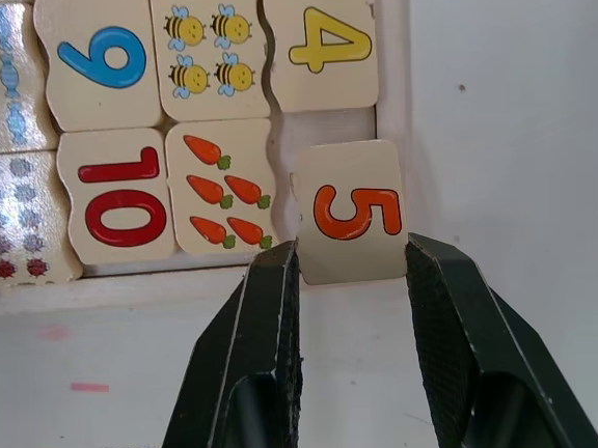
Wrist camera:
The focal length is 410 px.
distance from pixel (190,111) to pixel (130,275) (centimetres) ... 4.9
pixel (190,111) camera range (centimetres) ... 10.4
depth reading for pixel (274,60) (centimetres) ... 10.2
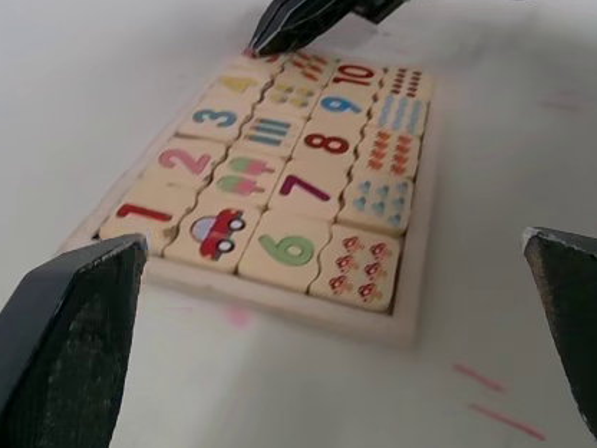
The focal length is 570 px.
distance from pixel (294,46) to pixel (134,92) (centimetres) ... 10.0
pixel (270,59) camera range (centimetres) ... 32.4
depth reading for pixel (115,71) (centimetres) ... 30.5
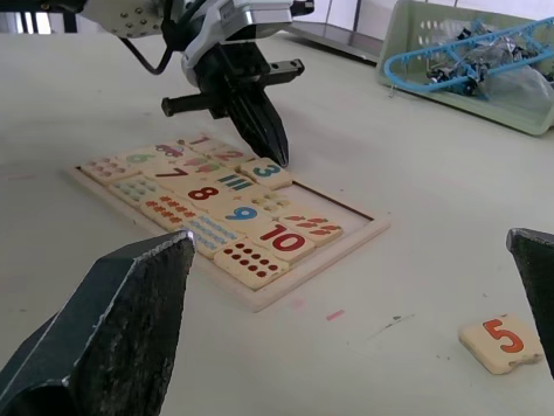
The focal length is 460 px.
distance from pixel (318,359) to pixel (359,49) (centimetres) ... 65.4
pixel (359,49) camera range (centimetres) ... 75.0
depth reading for pixel (390,94) (centimetres) ... 59.2
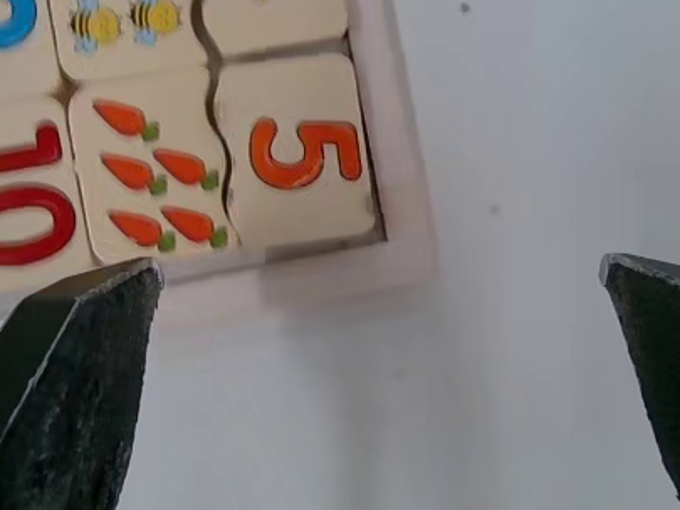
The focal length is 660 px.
distance from pixel (103,395) to pixel (496,395) (centimetres) ... 8.4
pixel (343,281) camera range (centimetres) ... 13.1
depth reading for pixel (103,395) (centimetres) ... 7.8
